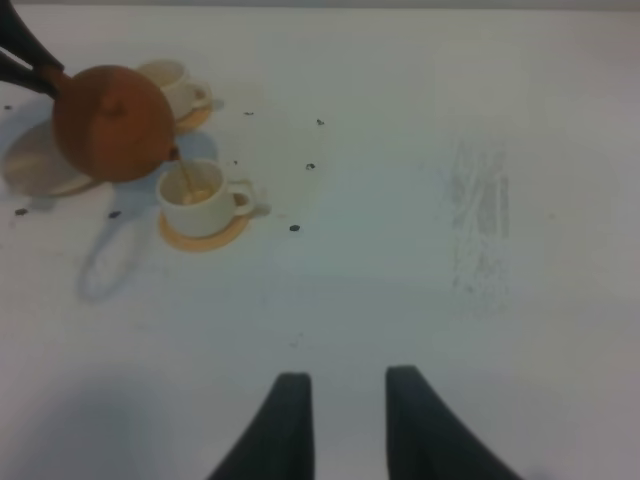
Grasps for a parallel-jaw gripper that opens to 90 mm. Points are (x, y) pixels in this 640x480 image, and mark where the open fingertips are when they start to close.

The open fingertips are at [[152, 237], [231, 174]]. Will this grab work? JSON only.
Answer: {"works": true}

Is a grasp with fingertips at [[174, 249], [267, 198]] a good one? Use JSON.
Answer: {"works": true}

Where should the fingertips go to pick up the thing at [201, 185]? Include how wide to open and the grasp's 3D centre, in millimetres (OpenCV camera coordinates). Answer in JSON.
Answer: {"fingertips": [[153, 225], [264, 191]], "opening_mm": 90, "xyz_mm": [-89, -26, 481]}

